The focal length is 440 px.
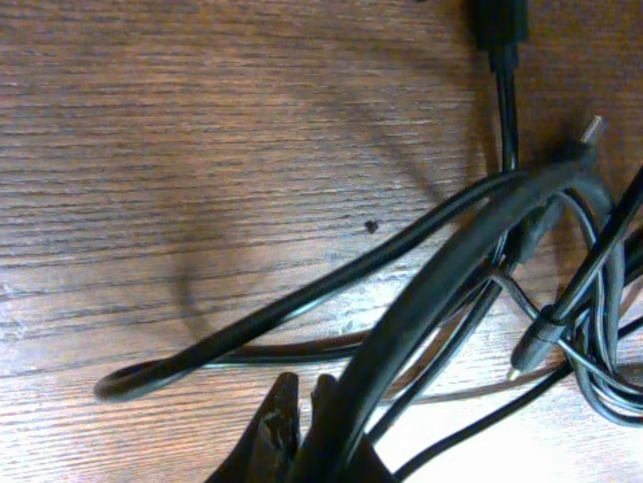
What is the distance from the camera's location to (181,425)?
12.0 cm

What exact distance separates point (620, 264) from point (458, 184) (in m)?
0.06

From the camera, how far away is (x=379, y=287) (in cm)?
11.8

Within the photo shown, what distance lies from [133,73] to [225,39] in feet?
0.06

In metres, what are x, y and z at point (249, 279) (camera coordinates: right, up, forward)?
(-0.018, -0.009, 0.106)

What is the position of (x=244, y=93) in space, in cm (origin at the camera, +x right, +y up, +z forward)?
(-1.6, 3.0, 8.8)

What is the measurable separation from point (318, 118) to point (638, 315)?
13.9 cm

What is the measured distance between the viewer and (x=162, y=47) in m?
0.08

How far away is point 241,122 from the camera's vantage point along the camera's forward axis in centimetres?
9.0

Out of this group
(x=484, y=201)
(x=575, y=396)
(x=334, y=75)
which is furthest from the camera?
(x=575, y=396)

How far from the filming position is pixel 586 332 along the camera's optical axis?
0.14m

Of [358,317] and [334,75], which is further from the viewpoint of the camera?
[358,317]

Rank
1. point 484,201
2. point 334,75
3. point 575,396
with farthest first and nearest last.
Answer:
point 575,396 → point 484,201 → point 334,75

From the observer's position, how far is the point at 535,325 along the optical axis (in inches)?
5.18

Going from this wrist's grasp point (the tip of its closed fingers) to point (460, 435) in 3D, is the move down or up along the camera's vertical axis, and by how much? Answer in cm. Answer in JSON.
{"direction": "down", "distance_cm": 3.5}

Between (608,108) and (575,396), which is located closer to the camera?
(608,108)

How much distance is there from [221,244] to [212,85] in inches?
1.38

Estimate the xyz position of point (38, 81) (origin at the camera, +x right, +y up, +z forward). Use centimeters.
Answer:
(-5.1, 2.9, 7.8)

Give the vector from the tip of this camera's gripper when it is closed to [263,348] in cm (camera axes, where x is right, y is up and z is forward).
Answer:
(-1.4, 0.5, 2.1)

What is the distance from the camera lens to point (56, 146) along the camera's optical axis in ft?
0.27

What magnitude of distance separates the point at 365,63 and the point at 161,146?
0.150 feet

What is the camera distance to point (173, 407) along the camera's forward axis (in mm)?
117

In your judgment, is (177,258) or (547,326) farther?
(547,326)

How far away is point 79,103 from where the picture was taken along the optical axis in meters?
0.08

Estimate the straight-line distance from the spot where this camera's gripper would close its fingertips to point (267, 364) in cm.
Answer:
2.6

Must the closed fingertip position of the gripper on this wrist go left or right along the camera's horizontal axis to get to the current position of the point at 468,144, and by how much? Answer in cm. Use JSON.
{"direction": "right", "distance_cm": 3.8}

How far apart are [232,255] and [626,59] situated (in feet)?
0.36
